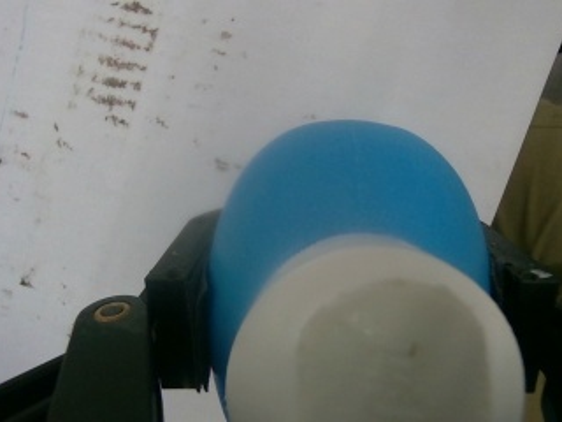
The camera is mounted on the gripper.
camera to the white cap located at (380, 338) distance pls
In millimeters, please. ~58 millimeters.
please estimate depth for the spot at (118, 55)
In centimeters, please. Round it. ~23 centimeters.
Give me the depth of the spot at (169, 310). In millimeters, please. ~75 millimeters.
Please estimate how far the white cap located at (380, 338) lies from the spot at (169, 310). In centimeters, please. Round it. ~4 centimeters.
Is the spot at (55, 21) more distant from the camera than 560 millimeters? Nope.
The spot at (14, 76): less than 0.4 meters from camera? Yep.
